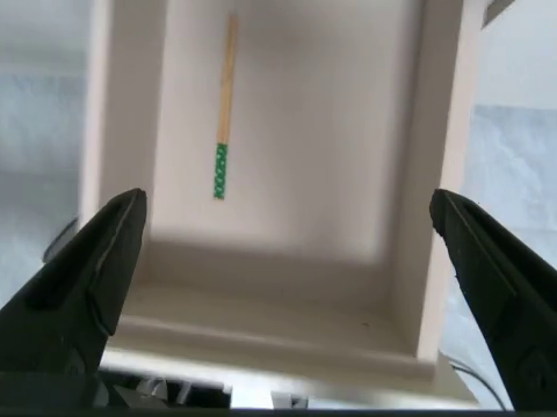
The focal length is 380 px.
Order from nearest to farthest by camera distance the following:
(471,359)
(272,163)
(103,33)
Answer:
(103,33)
(272,163)
(471,359)

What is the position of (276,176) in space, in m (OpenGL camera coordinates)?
(-0.003, 0.042, -0.502)

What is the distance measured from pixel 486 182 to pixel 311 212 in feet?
1.567

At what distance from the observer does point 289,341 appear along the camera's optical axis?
1.322 feet

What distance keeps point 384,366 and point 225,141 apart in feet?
1.072

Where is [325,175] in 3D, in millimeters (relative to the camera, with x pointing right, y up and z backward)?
(60, 43, -495)

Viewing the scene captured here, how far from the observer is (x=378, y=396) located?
33.9cm

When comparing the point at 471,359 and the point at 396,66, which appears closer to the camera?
the point at 396,66

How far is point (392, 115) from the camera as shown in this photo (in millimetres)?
479

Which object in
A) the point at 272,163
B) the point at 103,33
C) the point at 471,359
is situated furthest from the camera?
the point at 471,359

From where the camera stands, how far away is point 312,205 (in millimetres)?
502

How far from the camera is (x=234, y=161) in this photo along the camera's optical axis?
0.505 metres

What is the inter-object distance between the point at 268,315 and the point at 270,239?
0.103 m

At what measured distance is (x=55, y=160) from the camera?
86.9 centimetres

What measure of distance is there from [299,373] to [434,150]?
263 millimetres

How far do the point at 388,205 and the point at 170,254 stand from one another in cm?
30.2

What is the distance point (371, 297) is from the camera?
509mm

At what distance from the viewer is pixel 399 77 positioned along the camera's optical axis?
0.471m

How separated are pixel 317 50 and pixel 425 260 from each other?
0.934ft

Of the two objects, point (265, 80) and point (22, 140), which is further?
point (22, 140)

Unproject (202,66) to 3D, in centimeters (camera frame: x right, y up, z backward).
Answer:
(-10.0, 18.7, -49.2)

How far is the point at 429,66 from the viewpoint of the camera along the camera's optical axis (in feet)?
1.412

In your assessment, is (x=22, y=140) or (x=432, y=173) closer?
(x=432, y=173)
